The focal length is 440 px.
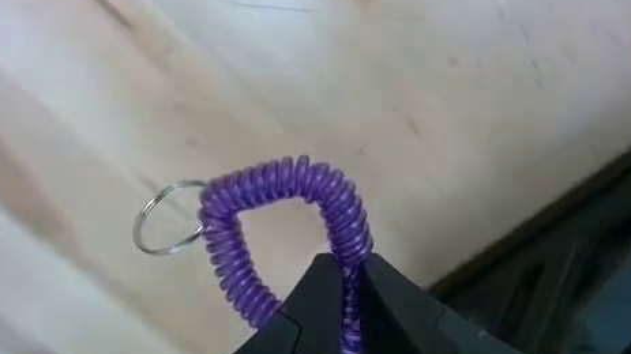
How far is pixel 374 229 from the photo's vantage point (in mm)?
158

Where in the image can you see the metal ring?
(160, 218)

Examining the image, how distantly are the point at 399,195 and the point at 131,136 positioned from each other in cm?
9.5

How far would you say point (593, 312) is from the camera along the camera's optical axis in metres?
0.107

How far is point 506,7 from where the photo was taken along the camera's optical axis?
129mm

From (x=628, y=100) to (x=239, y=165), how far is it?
124 mm

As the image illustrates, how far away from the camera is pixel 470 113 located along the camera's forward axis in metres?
0.141

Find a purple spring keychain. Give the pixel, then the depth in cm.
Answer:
(275, 218), 16.0 cm

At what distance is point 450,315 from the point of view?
0.237 ft

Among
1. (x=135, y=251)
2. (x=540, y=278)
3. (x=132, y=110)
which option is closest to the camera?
(x=540, y=278)

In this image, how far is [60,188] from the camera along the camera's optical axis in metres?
0.164

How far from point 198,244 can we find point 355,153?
0.070 m

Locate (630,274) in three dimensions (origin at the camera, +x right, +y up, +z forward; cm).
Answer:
(8.1, -2.5, 11.2)

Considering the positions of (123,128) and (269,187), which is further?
(123,128)

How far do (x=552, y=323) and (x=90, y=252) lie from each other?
0.532 ft

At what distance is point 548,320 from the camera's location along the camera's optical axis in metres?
0.110

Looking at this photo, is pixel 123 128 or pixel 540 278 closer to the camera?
pixel 540 278

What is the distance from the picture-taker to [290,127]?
0.148 metres

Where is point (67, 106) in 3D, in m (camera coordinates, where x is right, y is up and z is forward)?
(-0.085, 0.024, 0.152)
